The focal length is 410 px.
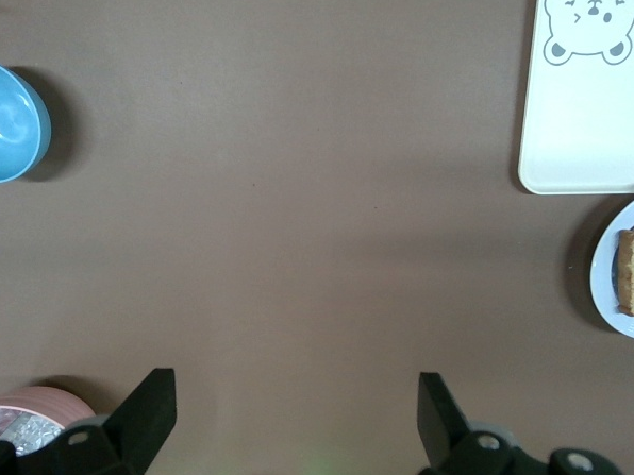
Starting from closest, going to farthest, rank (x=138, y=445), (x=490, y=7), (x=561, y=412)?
(x=138, y=445)
(x=490, y=7)
(x=561, y=412)

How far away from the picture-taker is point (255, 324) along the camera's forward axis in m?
0.566

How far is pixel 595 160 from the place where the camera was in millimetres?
508

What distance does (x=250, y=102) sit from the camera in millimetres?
492

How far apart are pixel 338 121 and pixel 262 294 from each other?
0.246m

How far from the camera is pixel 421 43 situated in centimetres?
47.5

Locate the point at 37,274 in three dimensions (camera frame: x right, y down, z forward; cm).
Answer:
(-37.1, 4.9, 54.9)

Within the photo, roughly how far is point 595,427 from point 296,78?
66.2 cm

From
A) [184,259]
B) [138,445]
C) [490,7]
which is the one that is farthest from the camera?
[184,259]

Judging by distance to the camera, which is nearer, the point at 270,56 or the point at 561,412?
the point at 270,56

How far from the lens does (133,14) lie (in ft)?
1.536

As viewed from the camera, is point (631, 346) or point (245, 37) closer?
point (245, 37)

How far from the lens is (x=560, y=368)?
0.584 meters

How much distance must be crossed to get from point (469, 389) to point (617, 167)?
1.171 feet

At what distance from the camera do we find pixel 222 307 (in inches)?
22.05

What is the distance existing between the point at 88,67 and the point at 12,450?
0.493 metres

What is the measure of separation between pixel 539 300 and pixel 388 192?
10.27 inches

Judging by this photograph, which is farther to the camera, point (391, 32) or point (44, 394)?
point (44, 394)

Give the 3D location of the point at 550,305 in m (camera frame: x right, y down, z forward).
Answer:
(0.322, 0.094, 0.560)

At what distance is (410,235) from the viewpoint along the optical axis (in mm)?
534

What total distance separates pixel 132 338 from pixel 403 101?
1.565 feet

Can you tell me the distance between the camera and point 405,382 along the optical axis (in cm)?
58.9

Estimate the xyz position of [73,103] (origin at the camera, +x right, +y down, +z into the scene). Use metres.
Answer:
(-0.290, -0.160, 0.493)
